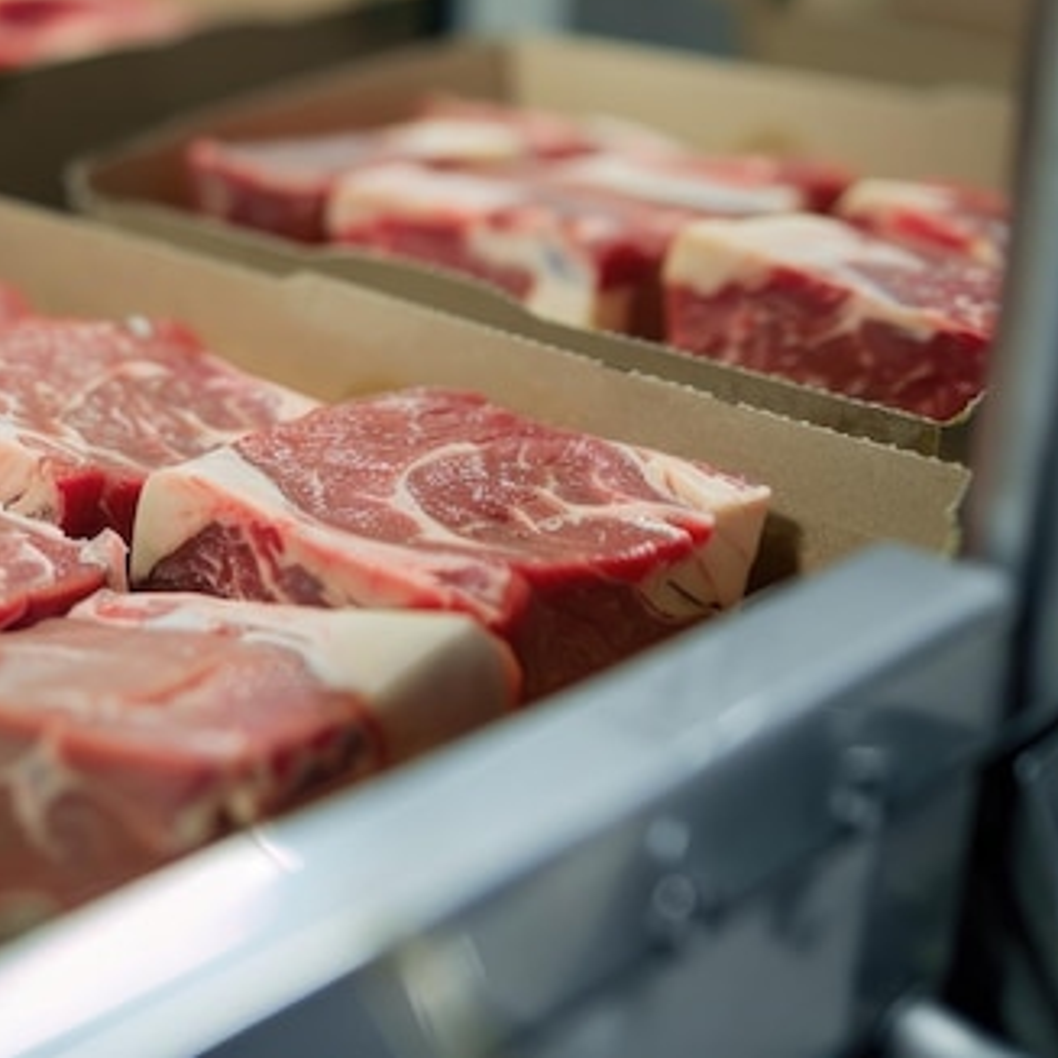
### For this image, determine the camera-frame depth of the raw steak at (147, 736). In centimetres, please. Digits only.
68.1

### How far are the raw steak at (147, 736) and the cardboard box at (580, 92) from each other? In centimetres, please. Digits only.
57.8

